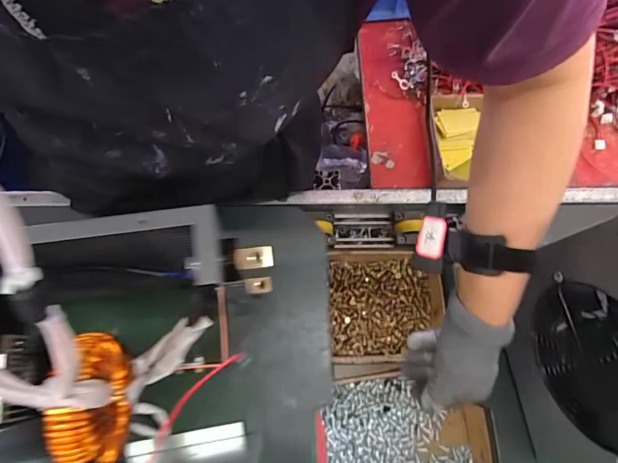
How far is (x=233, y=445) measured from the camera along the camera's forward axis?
0.459 meters

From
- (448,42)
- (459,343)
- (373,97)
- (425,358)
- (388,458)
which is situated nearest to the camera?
(448,42)

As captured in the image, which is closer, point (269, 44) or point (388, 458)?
point (269, 44)

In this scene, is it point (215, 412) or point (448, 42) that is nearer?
point (448, 42)

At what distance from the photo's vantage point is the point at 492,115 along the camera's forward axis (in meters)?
0.331

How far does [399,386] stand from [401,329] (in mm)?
79

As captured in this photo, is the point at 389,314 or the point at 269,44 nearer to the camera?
the point at 269,44

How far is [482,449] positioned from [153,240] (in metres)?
0.499

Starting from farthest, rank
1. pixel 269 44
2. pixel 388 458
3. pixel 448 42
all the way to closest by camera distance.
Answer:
pixel 388 458 → pixel 448 42 → pixel 269 44

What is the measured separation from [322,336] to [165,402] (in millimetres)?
202

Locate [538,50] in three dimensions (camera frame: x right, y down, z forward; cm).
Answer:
(14.2, -11.2, 26.0)

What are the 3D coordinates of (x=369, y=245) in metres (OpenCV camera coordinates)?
(0.092, 0.021, 0.619)

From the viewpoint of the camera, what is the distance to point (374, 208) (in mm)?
641

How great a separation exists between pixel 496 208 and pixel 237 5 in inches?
10.55

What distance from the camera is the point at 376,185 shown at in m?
0.612

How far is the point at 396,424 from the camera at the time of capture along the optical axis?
0.564 metres

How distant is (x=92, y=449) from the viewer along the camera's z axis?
30.7 cm

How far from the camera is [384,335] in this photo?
0.590 meters

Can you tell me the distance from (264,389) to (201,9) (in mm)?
438

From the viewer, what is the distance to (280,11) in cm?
18.4

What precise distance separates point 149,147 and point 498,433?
51.3 cm

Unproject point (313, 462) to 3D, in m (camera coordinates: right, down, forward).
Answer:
(0.005, 0.270, 0.471)

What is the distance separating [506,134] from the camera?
12.78 inches
